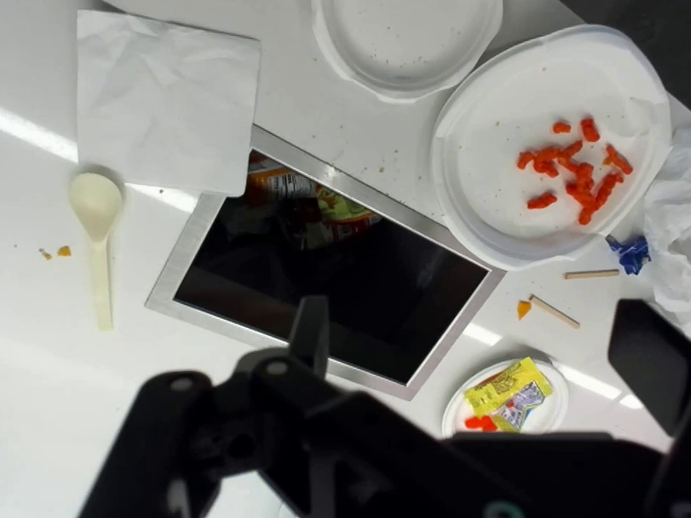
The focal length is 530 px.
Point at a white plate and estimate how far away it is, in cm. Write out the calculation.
Position in the image: (402, 45)
Endpoints: (322, 51), (483, 51)
Size in pixels = 483 - 322 = 161 px
True size ≈ 12.5 cm
Depth = focal length · true size / size in pixels = 530 · 12.5 / 161 = 41.1 cm
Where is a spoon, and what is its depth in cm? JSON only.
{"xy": [94, 195], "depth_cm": 39.9}
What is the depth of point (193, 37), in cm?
37.2
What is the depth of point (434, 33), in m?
0.41
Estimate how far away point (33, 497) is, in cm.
52.9
